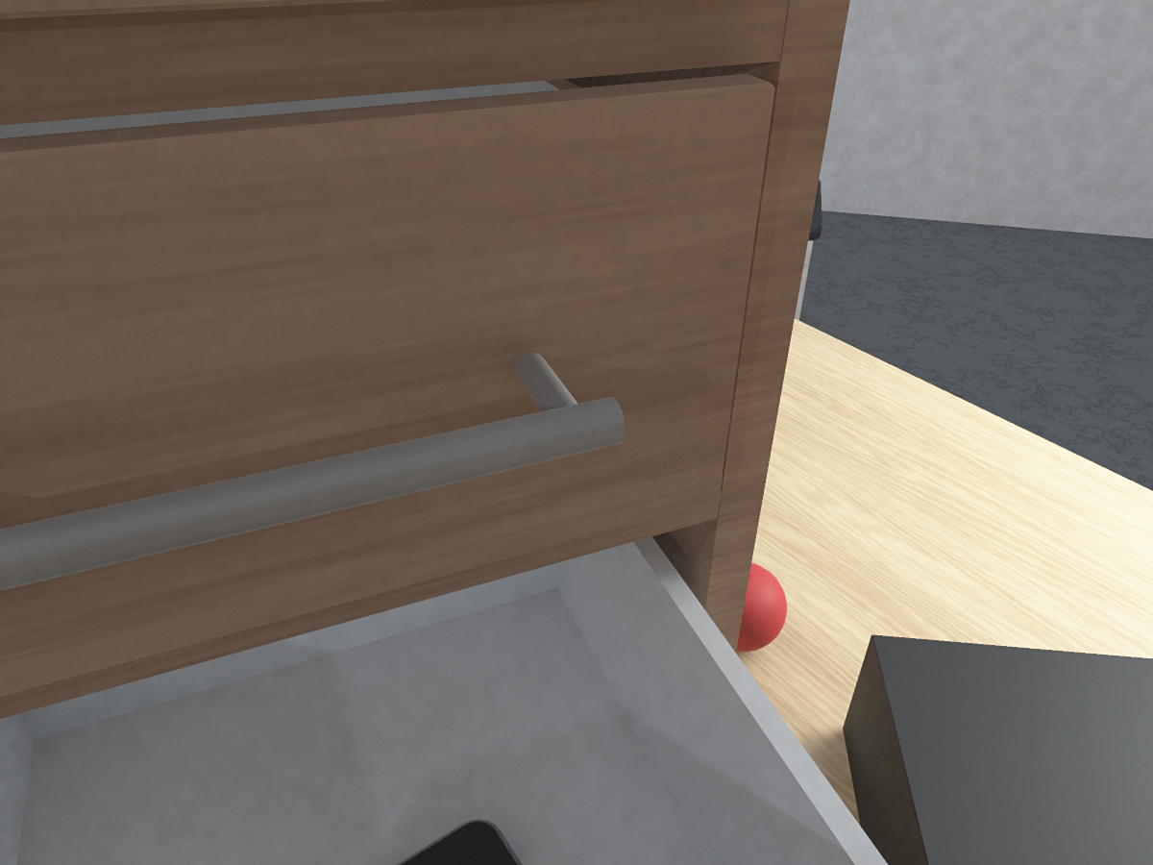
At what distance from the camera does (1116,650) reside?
2.034ft

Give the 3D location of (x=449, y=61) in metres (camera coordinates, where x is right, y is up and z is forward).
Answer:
(-0.027, 0.078, 0.175)

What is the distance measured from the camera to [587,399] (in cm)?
22.3

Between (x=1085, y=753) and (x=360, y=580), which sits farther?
(x=1085, y=753)

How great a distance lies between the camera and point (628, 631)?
344 mm

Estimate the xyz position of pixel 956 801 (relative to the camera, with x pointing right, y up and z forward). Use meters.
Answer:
(0.191, -0.186, 0.418)

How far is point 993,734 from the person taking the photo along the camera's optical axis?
450 mm

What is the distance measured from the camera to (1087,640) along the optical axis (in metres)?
0.627

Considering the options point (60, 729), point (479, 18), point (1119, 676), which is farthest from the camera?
point (1119, 676)

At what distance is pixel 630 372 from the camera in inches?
8.80

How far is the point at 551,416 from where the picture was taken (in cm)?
18.2

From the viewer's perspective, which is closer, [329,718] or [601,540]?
[601,540]

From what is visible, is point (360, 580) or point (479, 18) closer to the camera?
point (479, 18)

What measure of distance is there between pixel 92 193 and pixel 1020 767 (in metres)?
0.480

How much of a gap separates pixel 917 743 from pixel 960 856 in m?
0.061

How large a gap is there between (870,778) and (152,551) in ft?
1.504

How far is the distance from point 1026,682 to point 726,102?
0.426m

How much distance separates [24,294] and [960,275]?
3.046 metres

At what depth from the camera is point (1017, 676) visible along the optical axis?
19.01 inches

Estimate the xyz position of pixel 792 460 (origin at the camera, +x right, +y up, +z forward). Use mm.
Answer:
(211, -28, 811)

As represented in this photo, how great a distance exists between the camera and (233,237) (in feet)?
0.544

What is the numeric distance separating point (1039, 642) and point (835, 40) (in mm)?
567

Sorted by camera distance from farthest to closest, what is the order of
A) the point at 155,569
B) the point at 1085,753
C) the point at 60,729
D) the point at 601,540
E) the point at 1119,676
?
1. the point at 1119,676
2. the point at 1085,753
3. the point at 60,729
4. the point at 601,540
5. the point at 155,569
